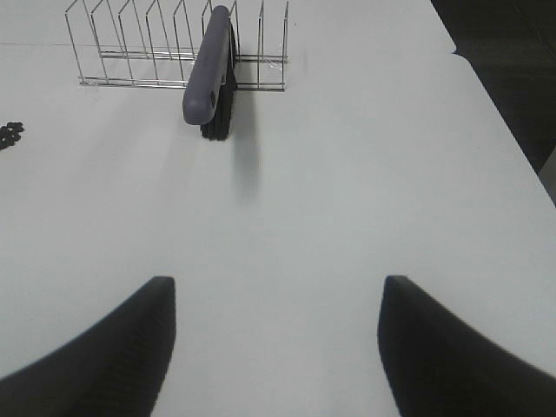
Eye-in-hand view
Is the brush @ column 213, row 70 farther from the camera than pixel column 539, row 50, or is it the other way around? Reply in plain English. Pixel column 539, row 50 is the more distant one.
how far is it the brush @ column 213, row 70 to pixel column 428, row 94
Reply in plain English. The distance is about 13.6 inches.
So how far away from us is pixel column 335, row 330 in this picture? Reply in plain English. That's 14.9 inches.
